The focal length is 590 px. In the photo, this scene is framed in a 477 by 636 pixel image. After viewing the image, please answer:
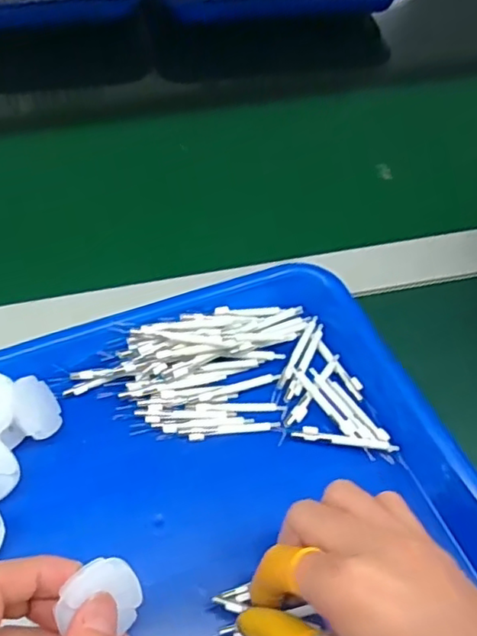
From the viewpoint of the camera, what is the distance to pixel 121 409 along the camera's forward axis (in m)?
0.339

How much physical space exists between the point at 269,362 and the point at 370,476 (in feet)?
0.296

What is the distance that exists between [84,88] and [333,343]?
16.89 inches

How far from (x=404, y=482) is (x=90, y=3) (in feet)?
1.658

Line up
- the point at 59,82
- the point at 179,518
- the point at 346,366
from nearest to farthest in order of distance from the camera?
1. the point at 179,518
2. the point at 346,366
3. the point at 59,82

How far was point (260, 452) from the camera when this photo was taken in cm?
33.7

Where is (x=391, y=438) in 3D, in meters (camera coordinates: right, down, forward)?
(0.088, 0.073, 0.353)

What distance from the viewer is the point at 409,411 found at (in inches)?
13.88

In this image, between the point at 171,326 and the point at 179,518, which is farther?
the point at 171,326

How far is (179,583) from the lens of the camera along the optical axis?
0.285 meters

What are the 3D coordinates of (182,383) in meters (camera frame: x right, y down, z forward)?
(-0.034, 0.041, 0.349)

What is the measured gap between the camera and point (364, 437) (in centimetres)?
35.1

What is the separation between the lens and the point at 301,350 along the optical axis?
381 millimetres

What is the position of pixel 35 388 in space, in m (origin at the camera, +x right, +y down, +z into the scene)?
(-0.115, 0.040, 0.320)

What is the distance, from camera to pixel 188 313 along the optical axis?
14.30 inches

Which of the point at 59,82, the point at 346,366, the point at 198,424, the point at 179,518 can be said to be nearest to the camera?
the point at 179,518

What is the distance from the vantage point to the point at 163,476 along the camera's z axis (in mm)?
318

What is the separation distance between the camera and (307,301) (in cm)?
40.0

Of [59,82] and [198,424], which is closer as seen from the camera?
[198,424]

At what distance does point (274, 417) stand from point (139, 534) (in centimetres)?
10.7

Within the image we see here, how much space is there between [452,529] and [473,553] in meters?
0.016

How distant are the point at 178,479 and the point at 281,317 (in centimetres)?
13.1
